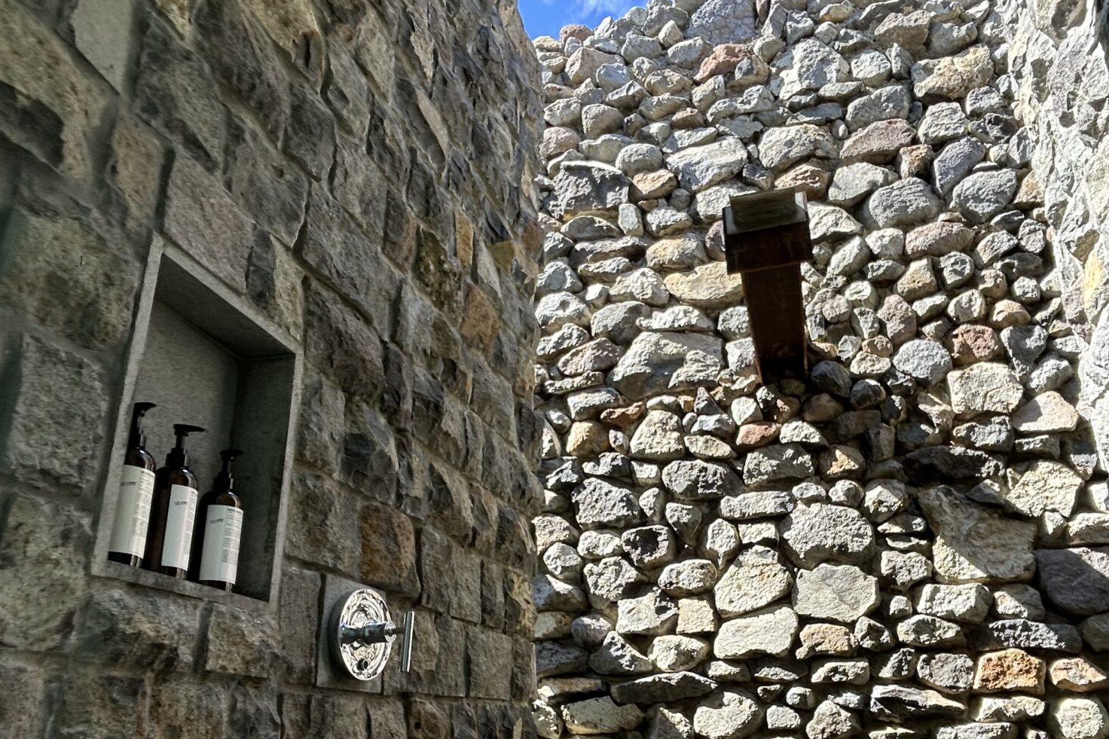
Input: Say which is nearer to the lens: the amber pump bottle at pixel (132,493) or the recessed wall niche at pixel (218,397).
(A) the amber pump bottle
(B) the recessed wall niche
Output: A
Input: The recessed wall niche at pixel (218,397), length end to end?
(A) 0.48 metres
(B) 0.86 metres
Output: A
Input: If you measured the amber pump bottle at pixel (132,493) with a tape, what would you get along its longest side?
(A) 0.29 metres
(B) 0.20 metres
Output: B
